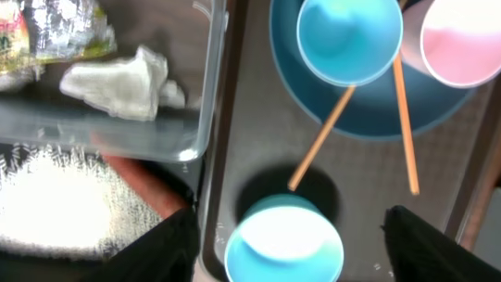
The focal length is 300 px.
Tell me how far the end effector's fingertips are from the light-blue cup located at (349,19). [millimeters] Tell me briefly.
I estimate 237 mm.

